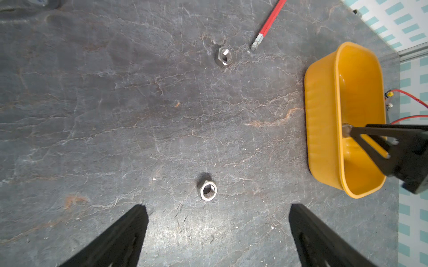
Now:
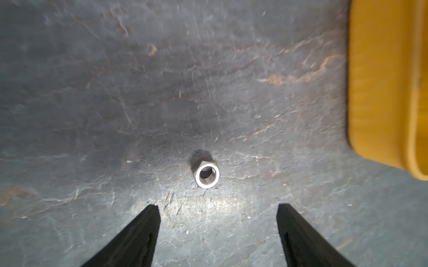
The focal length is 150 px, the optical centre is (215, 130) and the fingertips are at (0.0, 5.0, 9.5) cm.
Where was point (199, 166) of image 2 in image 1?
[203, 184]
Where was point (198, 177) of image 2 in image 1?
[202, 192]
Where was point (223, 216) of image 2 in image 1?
[217, 225]
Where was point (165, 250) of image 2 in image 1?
[173, 252]
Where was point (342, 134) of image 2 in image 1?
[304, 163]
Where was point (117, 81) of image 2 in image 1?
[153, 123]
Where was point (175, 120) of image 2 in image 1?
[188, 151]
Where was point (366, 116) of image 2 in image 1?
[317, 151]
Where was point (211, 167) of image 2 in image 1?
[211, 185]
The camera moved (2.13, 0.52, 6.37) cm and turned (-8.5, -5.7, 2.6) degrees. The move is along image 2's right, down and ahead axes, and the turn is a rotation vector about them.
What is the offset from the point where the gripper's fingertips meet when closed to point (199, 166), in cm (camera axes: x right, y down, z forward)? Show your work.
In image 1: (203, 184)
Lens distortion: small
Corrected for the turn = (203, 184) rotated by (8.5, 5.7, -2.6) degrees = (220, 160)
Shift in x = 220 - 199 = 21 px
Pixels from centre = 220 - 215 = 5 px
Depth = (focal length * move right - pixels from centre * move ahead) / shift = (150 * 2.13 - 5 * 6.37) / 21 = (319.5 - 31.85) / 21 = 287.65 / 21 = 13.7 cm
Right of the camera ≈ -1.5 cm
Down from the camera ≈ 3.1 cm
From the fingertips = (right, down, depth) - fingertips = (-1.5, 3.1, 13.7) - (0.0, 5.0, 9.5) = (-1.5, -1.9, 4.2) cm
Between the fingers? no
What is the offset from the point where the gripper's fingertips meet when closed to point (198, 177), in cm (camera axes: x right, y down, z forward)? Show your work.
In image 1: (202, 192)
Lens distortion: small
Corrected for the turn = (202, 192) rotated by (8.5, 5.7, -2.6) degrees = (219, 167)
Shift in x = 219 - 198 = 21 px
Pixels from centre = 219 - 215 = 4 px
Depth = (focal length * move right - pixels from centre * move ahead) / shift = (150 * 2.13 - 4 * 6.37) / 21 = (319.5 - 25.48) / 21 = 294.02 / 21 = 14.0 cm
Right of the camera ≈ -1.5 cm
Down from the camera ≈ 4.1 cm
From the fingertips = (right, down, depth) - fingertips = (-1.5, 4.1, 14.0) - (0.0, 5.0, 9.5) = (-1.5, -0.9, 4.5) cm
Between the fingers? no
